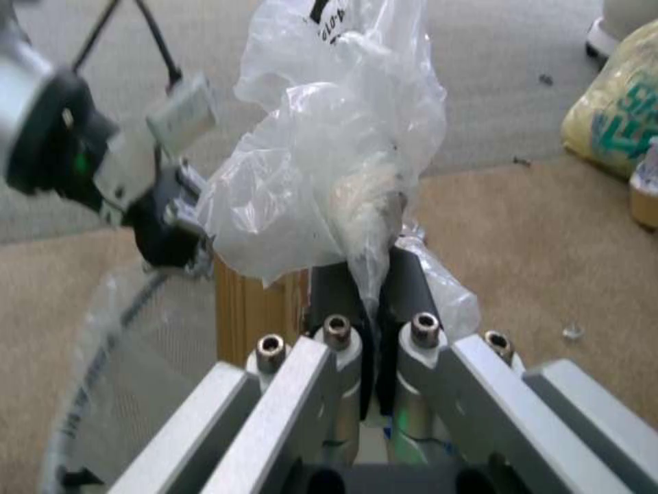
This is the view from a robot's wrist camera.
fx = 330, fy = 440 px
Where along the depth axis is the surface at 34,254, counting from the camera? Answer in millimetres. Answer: approx. 631 millimetres
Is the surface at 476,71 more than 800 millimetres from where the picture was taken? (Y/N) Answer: Y
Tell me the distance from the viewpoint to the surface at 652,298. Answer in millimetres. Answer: approx. 613 millimetres
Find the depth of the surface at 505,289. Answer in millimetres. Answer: approx. 617 millimetres
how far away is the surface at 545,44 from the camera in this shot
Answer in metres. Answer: approx. 1.435 metres
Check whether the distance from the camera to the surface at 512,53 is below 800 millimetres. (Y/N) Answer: N
